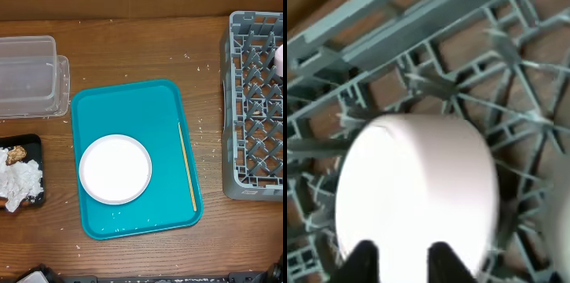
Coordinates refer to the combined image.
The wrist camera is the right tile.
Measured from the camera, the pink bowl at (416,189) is 8 in away.
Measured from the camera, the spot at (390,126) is 8 in away.
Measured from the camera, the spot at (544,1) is 11 in away.
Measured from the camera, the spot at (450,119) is 9 in away.
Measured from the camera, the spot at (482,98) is 12 in away.
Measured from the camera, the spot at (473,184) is 8 in away.
